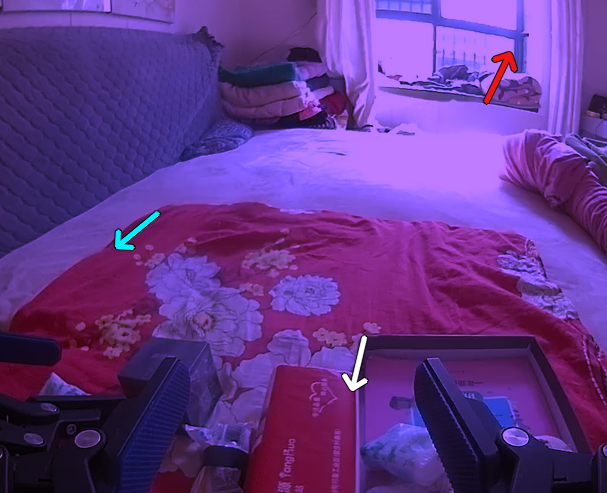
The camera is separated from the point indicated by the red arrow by 294 cm.
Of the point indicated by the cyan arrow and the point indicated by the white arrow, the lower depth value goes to the point indicated by the white arrow.
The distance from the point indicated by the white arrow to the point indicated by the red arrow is 394 cm.
